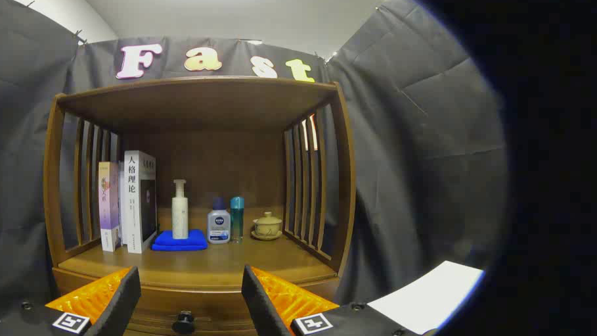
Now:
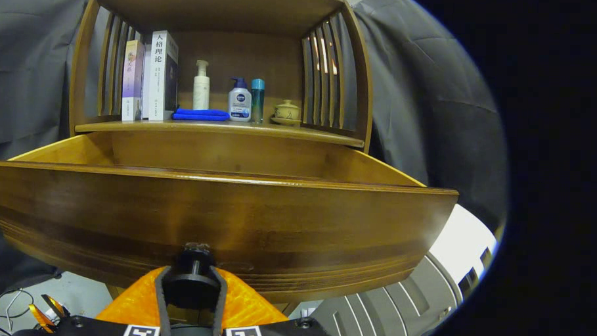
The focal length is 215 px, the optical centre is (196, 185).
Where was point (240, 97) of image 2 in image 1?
[219, 220]
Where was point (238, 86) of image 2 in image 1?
[216, 208]
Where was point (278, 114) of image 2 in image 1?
[258, 230]
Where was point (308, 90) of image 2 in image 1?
[289, 193]
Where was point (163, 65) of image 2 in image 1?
[138, 195]
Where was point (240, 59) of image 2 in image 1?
[220, 164]
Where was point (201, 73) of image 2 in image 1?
[179, 194]
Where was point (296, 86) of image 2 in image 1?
[278, 188]
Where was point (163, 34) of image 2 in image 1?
[135, 155]
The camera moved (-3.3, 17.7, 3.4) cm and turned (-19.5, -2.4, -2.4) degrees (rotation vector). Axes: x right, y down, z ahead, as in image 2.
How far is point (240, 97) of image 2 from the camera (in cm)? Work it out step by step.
Same point in image 1: (219, 220)
Lens distortion: too large to triangulate
Depth: about 51.0 cm
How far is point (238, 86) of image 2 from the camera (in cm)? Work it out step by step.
Same point in image 1: (216, 208)
Lens distortion: too large to triangulate
Depth: about 50.4 cm
